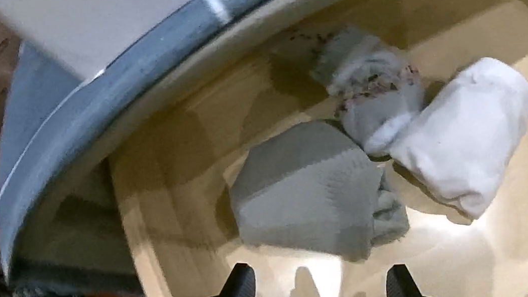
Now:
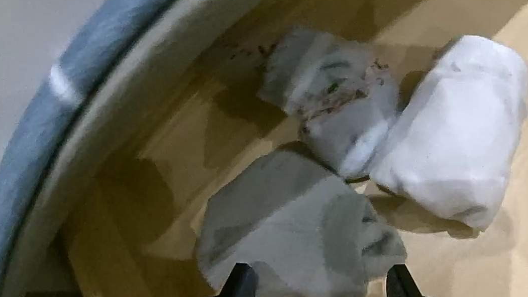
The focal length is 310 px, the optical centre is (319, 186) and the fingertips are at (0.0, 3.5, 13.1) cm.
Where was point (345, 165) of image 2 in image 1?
[371, 140]
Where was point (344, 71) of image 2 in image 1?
[384, 67]
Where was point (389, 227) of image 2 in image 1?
[398, 199]
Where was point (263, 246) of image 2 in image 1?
[288, 196]
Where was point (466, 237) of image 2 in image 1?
[461, 223]
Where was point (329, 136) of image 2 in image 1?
[362, 115]
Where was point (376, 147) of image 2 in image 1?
[398, 132]
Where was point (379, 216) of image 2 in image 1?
[392, 188]
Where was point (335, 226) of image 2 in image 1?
[353, 190]
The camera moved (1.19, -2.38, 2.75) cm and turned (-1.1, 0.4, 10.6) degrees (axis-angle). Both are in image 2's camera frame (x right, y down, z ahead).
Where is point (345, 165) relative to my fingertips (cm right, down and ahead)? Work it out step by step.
In image 1: (371, 140)
Lens distortion: small
With the camera's turn undone = (371, 140) rotated by (1.1, -0.4, -10.6) degrees = (359, 125)
Parallax in y = 125 − 165 = -40 px
Pixels from centre = 125 − 186 = -61 px
Depth = (focal length × move down − pixels from centre × move ahead) ÷ parallax = (310 × (-2.38) − (-61) × 2.75) ÷ (-40) = (-737.8 − (-167.75)) ÷ (-40) = -570.05 ÷ (-40) = 14.3 cm
Right of the camera = (x − centre x) × depth ÷ focal length = (345 − 319) × 14.3 ÷ 310 = 1.2 cm
Down from the camera = (y − centre y) × depth ÷ focal length = (165 − 186) × 14.3 ÷ 310 = -1.0 cm
Offset = (right, down, depth) − fingertips = (1.2, -1.0, 14.3) − (0.0, 3.5, 13.1) = (1.2, -4.5, 1.2) cm
Between the fingers? no
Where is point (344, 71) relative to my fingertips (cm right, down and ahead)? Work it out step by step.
In image 1: (384, 67)
Lens distortion: too large to triangulate
Estimated depth ≈ 14.7 cm
Right of the camera ≈ 1.3 cm
Down from the camera ≈ -5.8 cm
Offset = (right, down, depth) − fingertips = (1.3, -5.8, 14.7) − (0.0, 3.5, 13.1) = (1.3, -9.3, 1.6) cm
Between the fingers? no
